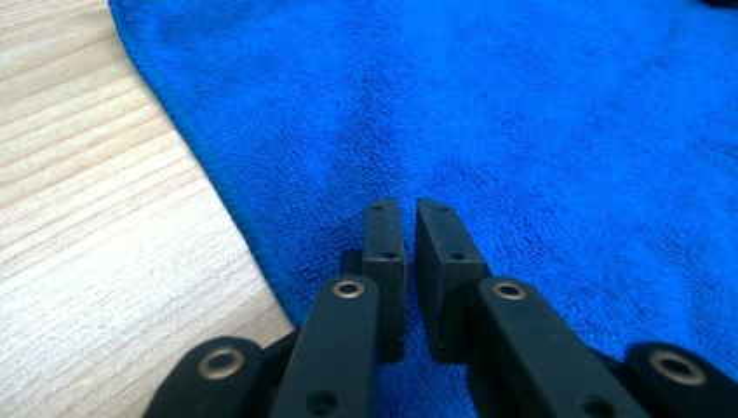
what depth is point (352, 136) at Answer: About 0.119 metres.
Check whether the distance from the camera to point (554, 246) exceeds 0.045 metres. Answer: Yep.
Are the camera and point (411, 391) separated by more than 0.06 metres? Answer: Yep.
Pick the farther one: point (246, 61) or point (107, 337). Answer: Point (246, 61).
